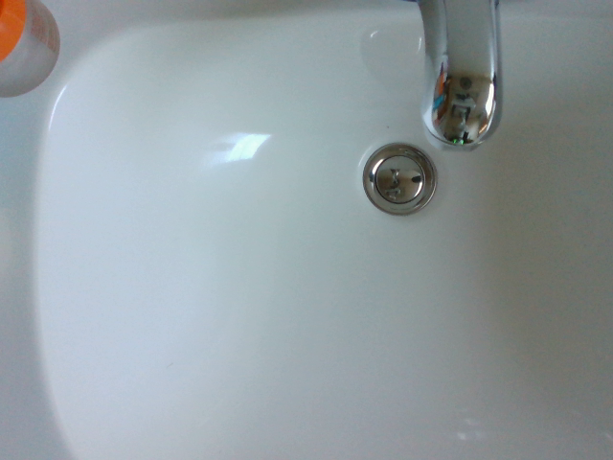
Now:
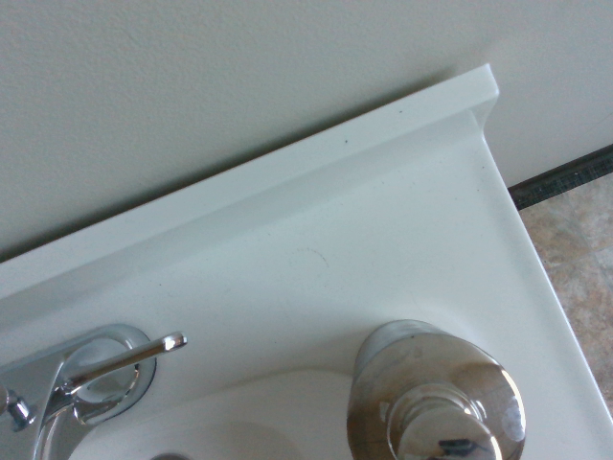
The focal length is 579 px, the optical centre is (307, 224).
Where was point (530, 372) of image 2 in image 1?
out of view
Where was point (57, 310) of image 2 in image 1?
out of view
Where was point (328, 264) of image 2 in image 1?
out of view
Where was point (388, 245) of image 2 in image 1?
out of view
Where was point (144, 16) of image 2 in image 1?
out of view
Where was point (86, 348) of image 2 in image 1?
out of view
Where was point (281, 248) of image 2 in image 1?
out of view
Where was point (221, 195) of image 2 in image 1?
out of view
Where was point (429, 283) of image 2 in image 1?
out of view
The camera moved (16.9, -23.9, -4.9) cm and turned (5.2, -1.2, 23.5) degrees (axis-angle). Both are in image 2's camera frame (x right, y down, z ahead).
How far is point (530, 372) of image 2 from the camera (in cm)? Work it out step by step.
In image 1: out of view, so can't triangulate
Estimated depth ≈ 34.5 cm
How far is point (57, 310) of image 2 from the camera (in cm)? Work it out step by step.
In image 1: out of view, so can't triangulate
Estimated depth ≈ 36.1 cm
